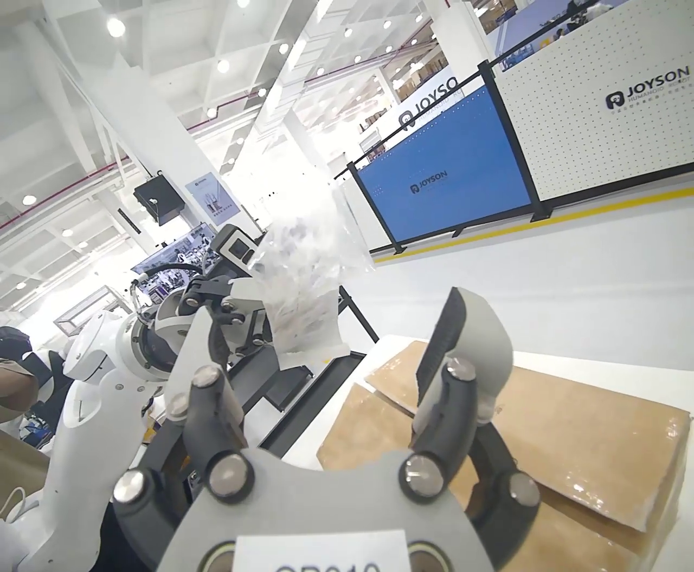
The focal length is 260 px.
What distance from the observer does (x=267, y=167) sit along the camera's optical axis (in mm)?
5453

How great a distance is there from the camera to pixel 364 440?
0.315m

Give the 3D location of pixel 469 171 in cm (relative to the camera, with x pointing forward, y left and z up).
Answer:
(211.6, -113.7, 105.6)

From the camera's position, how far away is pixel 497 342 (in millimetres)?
81

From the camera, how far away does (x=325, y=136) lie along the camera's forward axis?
5456 mm

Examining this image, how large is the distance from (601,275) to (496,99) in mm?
1357

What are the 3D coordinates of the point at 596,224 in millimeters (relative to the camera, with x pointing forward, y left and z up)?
(1494, -1632, 459)

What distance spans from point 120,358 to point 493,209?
2636 millimetres

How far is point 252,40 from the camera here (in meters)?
3.409

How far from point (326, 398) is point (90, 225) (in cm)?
563.4

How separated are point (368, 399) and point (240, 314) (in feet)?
0.754

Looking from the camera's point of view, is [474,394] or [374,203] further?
[374,203]

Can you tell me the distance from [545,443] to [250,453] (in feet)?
0.825

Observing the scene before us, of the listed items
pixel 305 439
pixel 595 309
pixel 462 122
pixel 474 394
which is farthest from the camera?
pixel 462 122

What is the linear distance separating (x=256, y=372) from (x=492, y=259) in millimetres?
1824

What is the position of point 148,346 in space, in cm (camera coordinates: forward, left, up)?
(24.5, 17.4, -4.6)

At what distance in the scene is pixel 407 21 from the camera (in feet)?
13.206

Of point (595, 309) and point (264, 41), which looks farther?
point (264, 41)

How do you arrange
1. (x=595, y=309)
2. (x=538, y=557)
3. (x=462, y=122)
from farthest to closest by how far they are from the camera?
1. (x=462, y=122)
2. (x=595, y=309)
3. (x=538, y=557)

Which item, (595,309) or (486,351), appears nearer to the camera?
(486,351)

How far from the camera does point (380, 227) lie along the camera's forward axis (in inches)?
128.54

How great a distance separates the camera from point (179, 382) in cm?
8.7

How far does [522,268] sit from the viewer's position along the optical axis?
5.244ft
